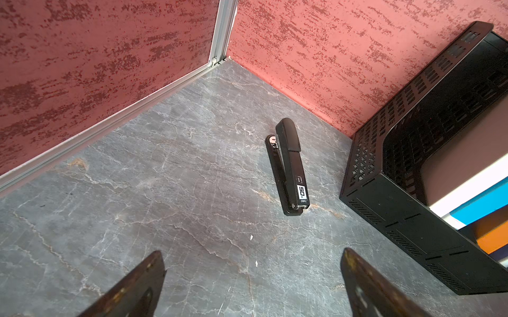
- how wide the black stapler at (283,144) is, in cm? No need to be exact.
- roughly 5 centimeters
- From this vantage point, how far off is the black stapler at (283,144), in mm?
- Somewhere near 295 millimeters.
